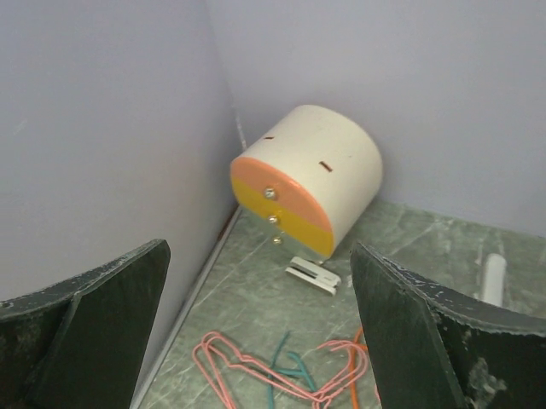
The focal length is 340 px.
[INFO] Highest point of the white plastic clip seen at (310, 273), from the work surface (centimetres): 3
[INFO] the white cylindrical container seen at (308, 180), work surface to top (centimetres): 26
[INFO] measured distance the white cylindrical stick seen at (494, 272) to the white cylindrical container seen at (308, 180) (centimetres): 41
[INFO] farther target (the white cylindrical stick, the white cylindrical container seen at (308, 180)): white cylindrical stick
